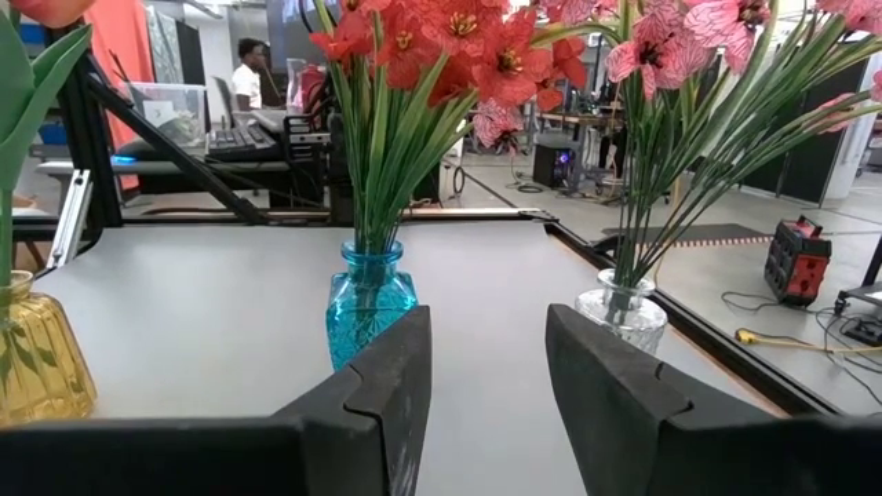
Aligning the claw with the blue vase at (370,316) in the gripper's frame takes 7 centimeters left and 10 centimeters down.
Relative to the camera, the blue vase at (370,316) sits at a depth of 32 centimeters.
